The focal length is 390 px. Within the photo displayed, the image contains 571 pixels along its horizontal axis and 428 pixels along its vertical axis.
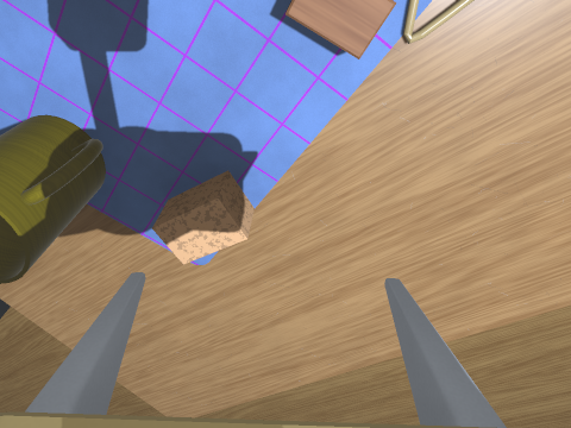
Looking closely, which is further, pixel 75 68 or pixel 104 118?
pixel 104 118

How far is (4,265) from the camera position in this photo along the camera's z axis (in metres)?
0.260

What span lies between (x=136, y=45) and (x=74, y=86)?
0.062 metres

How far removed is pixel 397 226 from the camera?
1.107 feet

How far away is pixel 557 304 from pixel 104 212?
16.80 inches

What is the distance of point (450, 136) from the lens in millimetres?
290

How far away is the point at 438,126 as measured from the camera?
0.939ft

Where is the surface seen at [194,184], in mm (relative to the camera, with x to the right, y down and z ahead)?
(-78, -25, 324)

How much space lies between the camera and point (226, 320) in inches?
16.62

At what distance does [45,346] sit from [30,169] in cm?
203.3

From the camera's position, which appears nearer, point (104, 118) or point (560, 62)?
point (560, 62)

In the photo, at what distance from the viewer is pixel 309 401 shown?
1.941 m

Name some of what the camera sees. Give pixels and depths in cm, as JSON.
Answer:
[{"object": "block", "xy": [343, 20], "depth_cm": 22.1}, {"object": "box", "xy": [205, 219], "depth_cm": 28.9}, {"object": "mug", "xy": [5, 189], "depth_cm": 22.2}]

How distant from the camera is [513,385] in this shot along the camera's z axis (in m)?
1.748

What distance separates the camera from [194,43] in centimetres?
26.0

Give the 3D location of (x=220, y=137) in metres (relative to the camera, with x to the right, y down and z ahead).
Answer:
(-0.051, -0.060, 0.298)

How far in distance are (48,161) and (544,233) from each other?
38.6 centimetres
